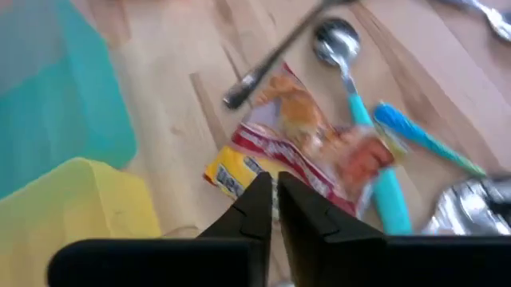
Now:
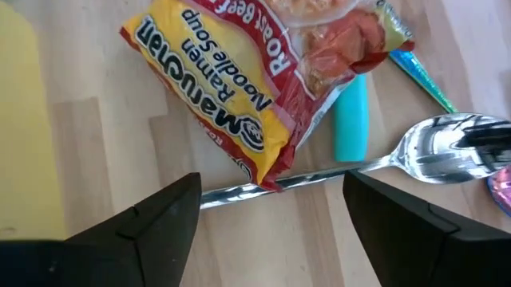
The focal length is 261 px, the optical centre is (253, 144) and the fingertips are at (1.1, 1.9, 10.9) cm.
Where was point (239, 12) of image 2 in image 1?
[283, 152]
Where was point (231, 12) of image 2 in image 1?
[276, 151]
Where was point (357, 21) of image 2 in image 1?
[367, 148]
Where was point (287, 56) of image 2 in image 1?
[324, 182]
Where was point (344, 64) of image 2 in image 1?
[367, 173]
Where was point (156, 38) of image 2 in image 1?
[229, 180]
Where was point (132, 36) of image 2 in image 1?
[213, 179]
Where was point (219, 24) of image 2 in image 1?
[270, 161]
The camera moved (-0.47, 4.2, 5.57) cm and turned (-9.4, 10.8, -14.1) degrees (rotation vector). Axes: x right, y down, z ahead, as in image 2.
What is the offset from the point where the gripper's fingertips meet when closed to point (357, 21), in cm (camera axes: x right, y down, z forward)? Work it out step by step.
Match in image 1: (367, 148)
Lens distortion: small
Corrected for the turn = (367, 148) rotated by (9.4, -10.8, 14.1) degrees = (314, 127)
Parallax in y = 127 − 21 = 106 px
Pixels from centre = 127 − 144 = -17 px
Depth = (focal length × move down − pixels from centre × move ahead) ÷ parallax = (261 × 4.2 − (-17) × 5.57) ÷ 106 = (1096.2 − (-94.69)) ÷ 106 = 1190.89 ÷ 106 = 11.2 cm
Right of the camera = (x − centre x) × depth ÷ focal length = (357 − 253) × 11.2 ÷ 261 = 4.5 cm
Down from the camera = (y − centre y) × depth ÷ focal length = (21 − 144) × 11.2 ÷ 261 = -5.3 cm
Offset = (right, down, depth) − fingertips = (4.5, -5.3, 11.2) − (1.1, 1.9, 10.9) = (3.4, -7.2, 0.3) cm
Between the fingers? no
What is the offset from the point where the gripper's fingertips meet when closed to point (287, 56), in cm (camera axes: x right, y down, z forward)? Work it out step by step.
Match in image 1: (324, 182)
Lens distortion: small
Corrected for the turn = (324, 182) rotated by (9.4, -10.8, 14.1) degrees = (267, 148)
Parallax in y = 148 − 56 = 92 px
Pixels from centre = 148 − 144 = 4 px
Depth = (focal length × move down − pixels from centre × move ahead) ÷ parallax = (261 × 4.2 − 4 × 5.57) ÷ 92 = (1096.2 − 22.28) ÷ 92 = 1073.92 ÷ 92 = 11.7 cm
Right of the camera = (x − centre x) × depth ÷ focal length = (287 − 253) × 11.7 ÷ 261 = 1.5 cm
Down from the camera = (y − centre y) × depth ÷ focal length = (56 − 144) × 11.7 ÷ 261 = -3.9 cm
Offset = (right, down, depth) − fingertips = (1.5, -3.9, 11.7) − (1.1, 1.9, 10.9) = (0.4, -5.8, 0.8) cm
Between the fingers? no
